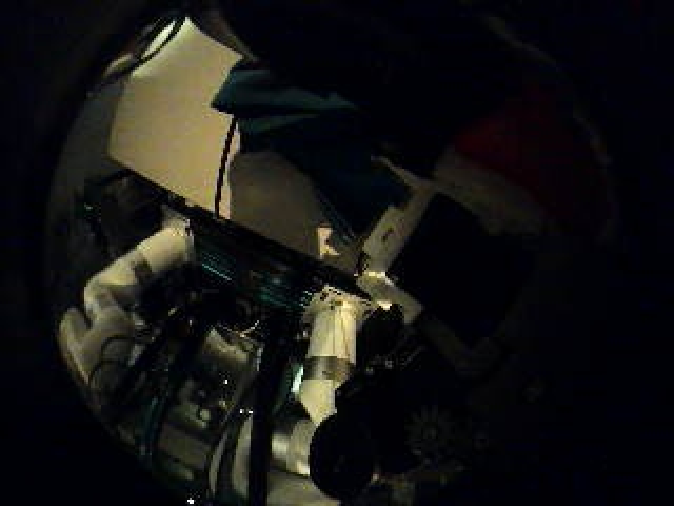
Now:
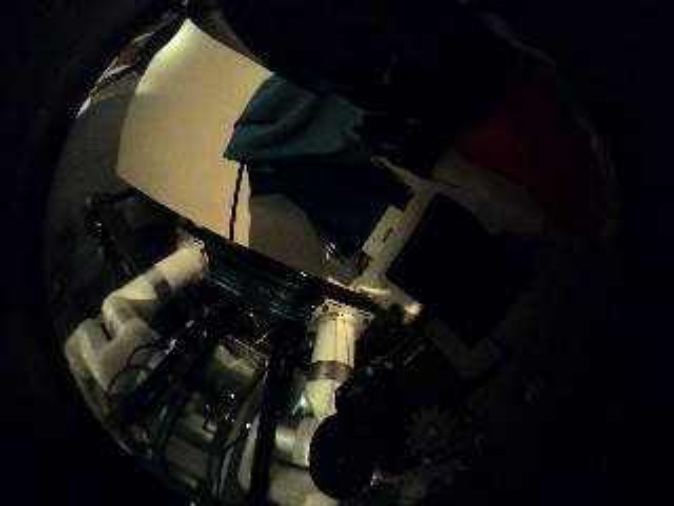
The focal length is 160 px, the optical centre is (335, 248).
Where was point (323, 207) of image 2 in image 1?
[331, 167]
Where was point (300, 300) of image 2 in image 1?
[295, 286]
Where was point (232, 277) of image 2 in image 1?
[220, 259]
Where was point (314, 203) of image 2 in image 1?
[320, 162]
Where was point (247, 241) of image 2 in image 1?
[235, 215]
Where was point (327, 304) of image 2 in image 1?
[326, 292]
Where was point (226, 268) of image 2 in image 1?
[213, 250]
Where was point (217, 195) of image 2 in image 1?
[203, 160]
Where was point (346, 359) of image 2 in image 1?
[346, 354]
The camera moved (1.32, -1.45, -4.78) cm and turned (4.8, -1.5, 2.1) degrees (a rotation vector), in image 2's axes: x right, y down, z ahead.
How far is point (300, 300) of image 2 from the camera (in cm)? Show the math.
In image 1: (295, 286)
Lens distortion: small
Corrected for the turn = (295, 286) rotated by (-4.8, 1.5, -2.1) degrees = (300, 302)
Disparity in y = 302 - 300 = 2 px, too small to triangulate
Depth by eye ≈ 38.4 cm
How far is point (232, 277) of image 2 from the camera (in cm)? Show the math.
In image 1: (220, 259)
Lens distortion: too large to triangulate
Depth by eye ≈ 38.5 cm
